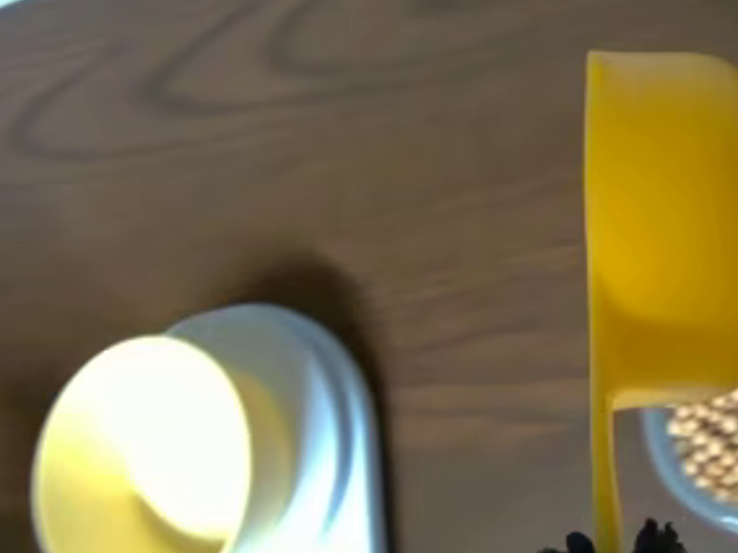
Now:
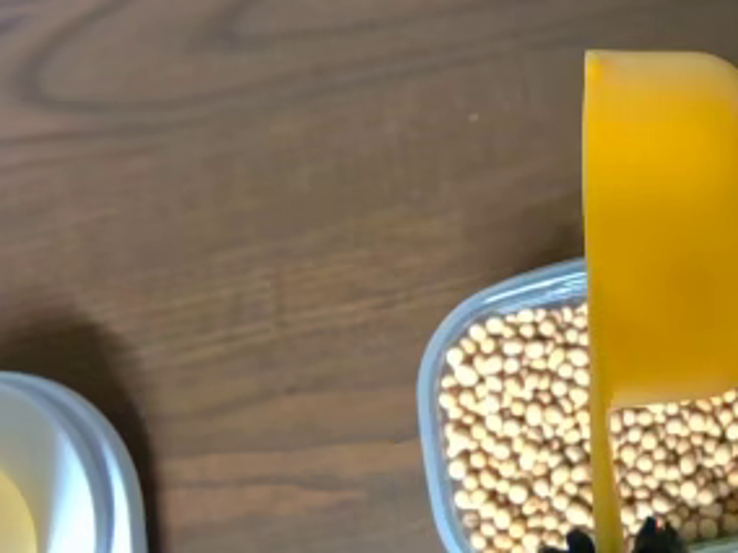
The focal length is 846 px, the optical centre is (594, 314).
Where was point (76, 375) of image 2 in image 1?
[321, 310]
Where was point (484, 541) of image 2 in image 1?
[696, 467]
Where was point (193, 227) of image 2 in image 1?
[418, 178]
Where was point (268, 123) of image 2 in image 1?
[485, 79]
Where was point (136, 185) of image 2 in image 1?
[368, 141]
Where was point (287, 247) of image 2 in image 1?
[502, 196]
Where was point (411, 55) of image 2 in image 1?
[619, 9]
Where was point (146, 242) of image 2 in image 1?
[377, 192]
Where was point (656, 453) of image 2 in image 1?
out of view
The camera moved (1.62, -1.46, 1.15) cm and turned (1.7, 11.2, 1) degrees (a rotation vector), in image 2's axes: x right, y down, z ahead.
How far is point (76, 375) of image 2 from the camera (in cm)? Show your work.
In image 1: (321, 310)
Lens distortion: small
Without the rotation = (321, 310) rotated by (-1.7, -11.2, -1) degrees = (123, 343)
Shift in x = 123 - 76 = 47 px
Pixels from centre = 123 - 594 = -471 px
Depth = (focal length · move right - pixels from centre · move ahead) / shift = (846 · 1.62 - (-471) · 1.15) / 47 = (1370.52 - (-541.65)) / 47 = 1912.17 / 47 = 40.7 cm
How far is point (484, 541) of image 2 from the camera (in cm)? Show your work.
In image 1: (696, 467)
Lens distortion: small
Without the rotation = (696, 467) rotated by (-1.7, -11.2, -1) degrees = (533, 492)
Shift in x = 533 - 484 = 49 px
Pixels from centre = 533 - 594 = -61 px
Depth = (focal length · move right - pixels from centre · move ahead) / shift = (846 · 1.62 - (-61) · 1.15) / 49 = (1370.52 - (-70.15)) / 49 = 1440.67 / 49 = 29.4 cm
